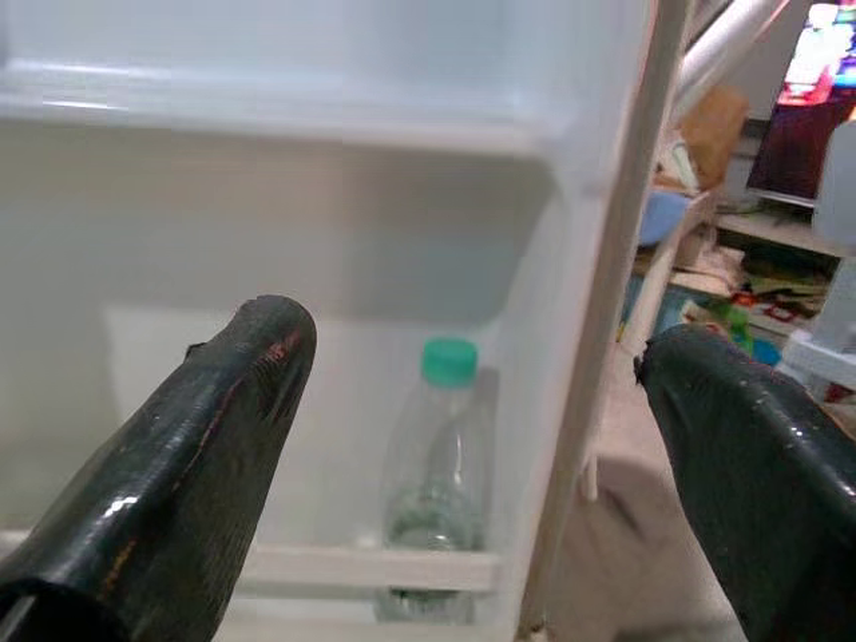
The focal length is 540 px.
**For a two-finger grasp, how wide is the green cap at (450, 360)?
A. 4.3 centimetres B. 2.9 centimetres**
B

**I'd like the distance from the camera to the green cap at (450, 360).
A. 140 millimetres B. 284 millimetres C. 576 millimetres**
B

